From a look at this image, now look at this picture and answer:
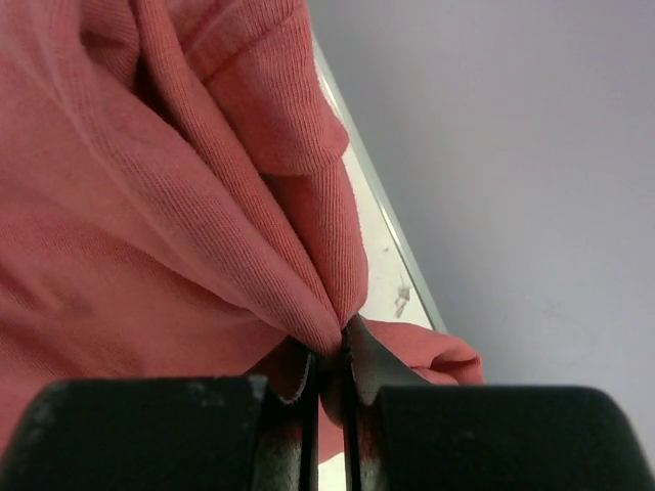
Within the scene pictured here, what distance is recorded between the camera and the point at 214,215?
88 millimetres

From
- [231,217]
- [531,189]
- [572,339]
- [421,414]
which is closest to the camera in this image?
[421,414]

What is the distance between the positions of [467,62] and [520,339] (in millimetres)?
202

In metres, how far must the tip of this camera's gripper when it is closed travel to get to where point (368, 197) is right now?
0.12

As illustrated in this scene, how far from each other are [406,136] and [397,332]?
6.37 inches

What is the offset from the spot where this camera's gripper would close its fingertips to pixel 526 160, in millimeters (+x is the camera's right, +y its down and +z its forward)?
(107, -69, 71)

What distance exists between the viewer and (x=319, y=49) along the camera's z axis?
262 millimetres

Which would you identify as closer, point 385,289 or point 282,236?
point 282,236

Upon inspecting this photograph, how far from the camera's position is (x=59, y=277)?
0.452 ft

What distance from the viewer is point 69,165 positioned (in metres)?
0.12

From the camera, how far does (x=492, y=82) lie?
209 millimetres

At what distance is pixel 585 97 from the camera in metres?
0.18

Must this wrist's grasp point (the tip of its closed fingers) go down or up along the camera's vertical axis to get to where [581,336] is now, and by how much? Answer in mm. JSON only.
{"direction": "down", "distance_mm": 38}

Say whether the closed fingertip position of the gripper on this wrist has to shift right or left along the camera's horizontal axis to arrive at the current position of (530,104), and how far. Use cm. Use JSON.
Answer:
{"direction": "right", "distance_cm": 10.0}

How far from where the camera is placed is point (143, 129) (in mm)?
86

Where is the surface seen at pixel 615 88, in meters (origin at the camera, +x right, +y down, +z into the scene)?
(0.122, -0.072, 0.174)

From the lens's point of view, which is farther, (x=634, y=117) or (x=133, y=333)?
(x=634, y=117)

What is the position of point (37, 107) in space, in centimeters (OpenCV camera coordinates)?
(-8.6, -4.2, 11.5)

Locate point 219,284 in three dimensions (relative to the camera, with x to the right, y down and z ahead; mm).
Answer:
(-28, 8, 97)

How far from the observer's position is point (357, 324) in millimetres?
117

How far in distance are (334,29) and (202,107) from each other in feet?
0.65

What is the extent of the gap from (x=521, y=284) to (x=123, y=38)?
264 mm

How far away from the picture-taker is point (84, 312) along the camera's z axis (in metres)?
0.14

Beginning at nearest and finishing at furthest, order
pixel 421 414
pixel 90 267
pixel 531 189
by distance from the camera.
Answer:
pixel 421 414, pixel 90 267, pixel 531 189

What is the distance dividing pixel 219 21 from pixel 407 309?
0.23m

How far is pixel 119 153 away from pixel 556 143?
0.20m

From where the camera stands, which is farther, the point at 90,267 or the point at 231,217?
the point at 90,267
